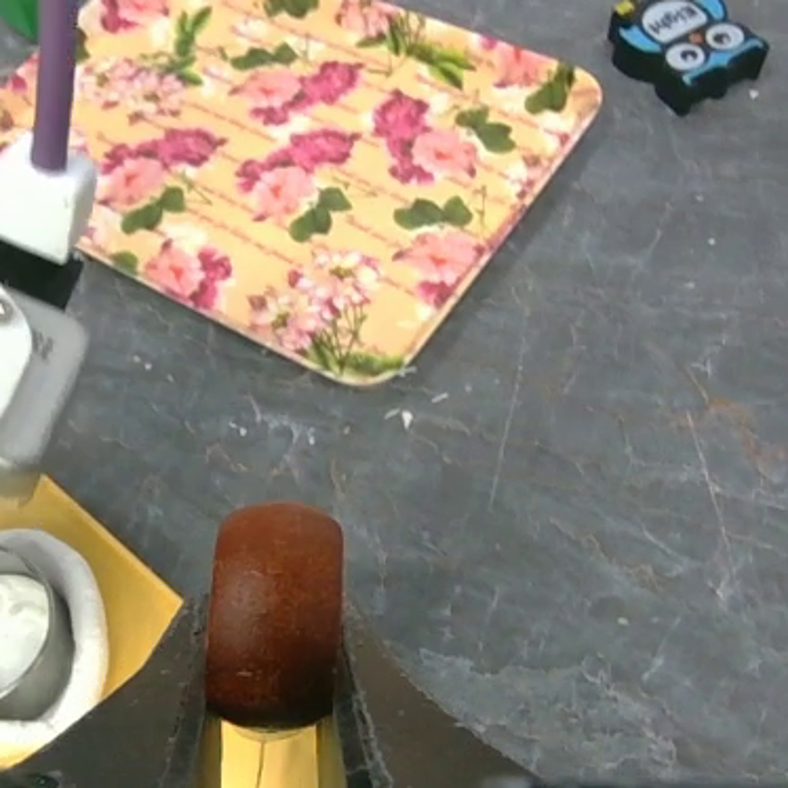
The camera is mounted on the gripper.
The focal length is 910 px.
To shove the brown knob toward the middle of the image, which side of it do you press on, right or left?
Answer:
left
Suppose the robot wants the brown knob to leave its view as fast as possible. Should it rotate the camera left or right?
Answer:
right
